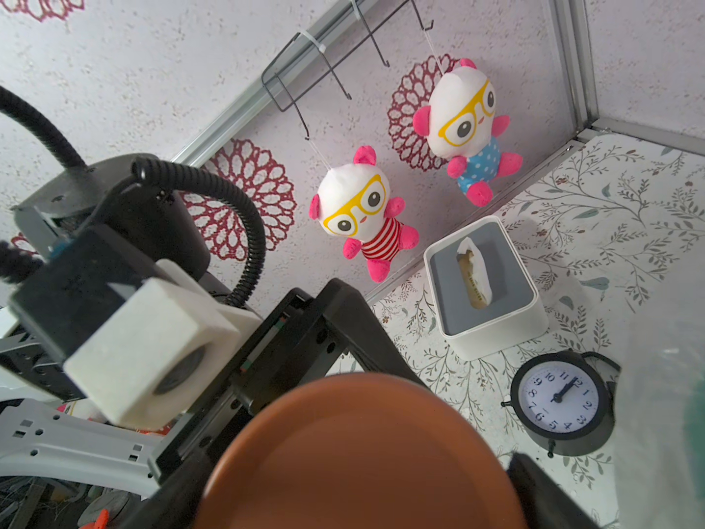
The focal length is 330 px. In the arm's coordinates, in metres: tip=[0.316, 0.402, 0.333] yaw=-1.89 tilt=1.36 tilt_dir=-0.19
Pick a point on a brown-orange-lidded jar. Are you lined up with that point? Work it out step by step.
Brown-orange-lidded jar: at (358, 491)
Where the gripper would land if it went straight down: (362, 476)
Gap right in the picture ≈ 0.011 m
Gap up in the picture ≈ -0.012 m
Picture right, in the arm's axes = (cos(yaw), sin(yaw)) = (cos(-1.89), sin(-1.89)) = (-0.314, -0.949)
Picture up, in the arm's axes = (-sin(yaw), cos(yaw)) = (0.949, -0.314)
Move = gap right × picture right + gap up × picture up = 0.011 × (-0.314, -0.949) + (-0.012) × (0.949, -0.314) = (-0.015, -0.007) m
Goal = tip + move = (0.316, 0.402) + (-0.015, -0.007) = (0.301, 0.395) m
Length of the move = √((-0.015)² + (-0.007)²) = 0.017 m
Lined up (within 0.02 m)? 0.017 < 0.02, so yes
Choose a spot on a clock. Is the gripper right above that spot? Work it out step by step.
Clock: at (561, 397)
Where the gripper would land if it went straight down: (362, 476)
Gap right in the picture ≈ 0.064 m
Gap up in the picture ≈ 0.148 m
Picture right, in the arm's axes = (cos(yaw), sin(yaw)) = (cos(-1.89), sin(-1.89)) = (-0.314, -0.949)
Picture up, in the arm's axes = (-sin(yaw), cos(yaw)) = (0.949, -0.314)
Move = gap right × picture right + gap up × picture up = 0.064 × (-0.314, -0.949) + 0.148 × (0.949, -0.314) = (0.120, -0.107) m
Goal = tip + move = (0.316, 0.402) + (0.120, -0.107) = (0.436, 0.295) m
Length of the move = √(0.120² + (-0.107)²) = 0.161 m
Lined up (within 0.02 m)? 0.161 ≥ 0.02, so no
